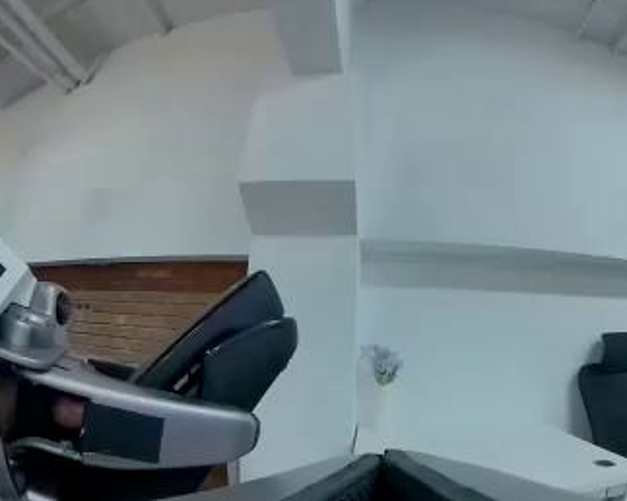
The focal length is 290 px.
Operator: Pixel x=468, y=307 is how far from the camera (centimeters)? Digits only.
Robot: 107.9
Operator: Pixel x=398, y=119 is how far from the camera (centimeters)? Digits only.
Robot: 123.1
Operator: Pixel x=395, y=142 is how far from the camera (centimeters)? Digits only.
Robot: 119.6
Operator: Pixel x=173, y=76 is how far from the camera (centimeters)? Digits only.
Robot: 166.8
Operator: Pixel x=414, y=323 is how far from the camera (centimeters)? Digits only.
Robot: 110.9
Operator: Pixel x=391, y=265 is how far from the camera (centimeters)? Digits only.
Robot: 120.6
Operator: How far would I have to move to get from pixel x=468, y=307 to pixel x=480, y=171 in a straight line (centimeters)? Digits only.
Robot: 57.8
